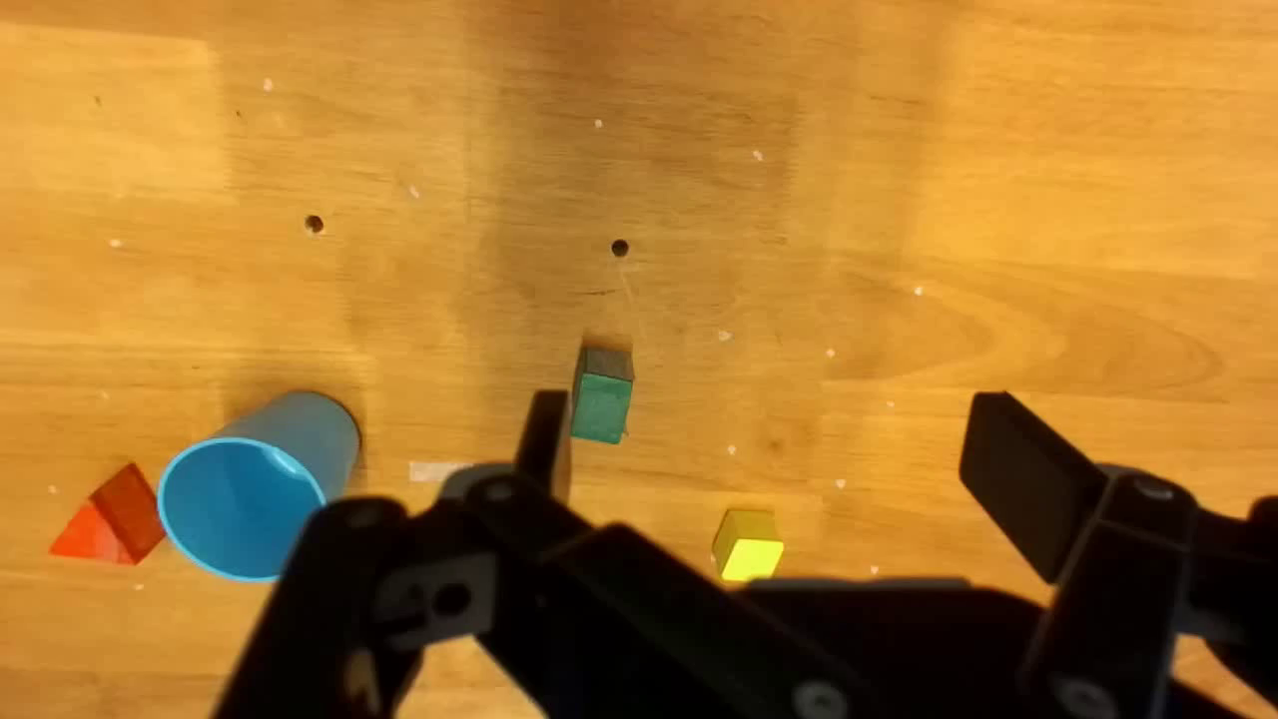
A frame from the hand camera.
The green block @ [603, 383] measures 29 mm across.
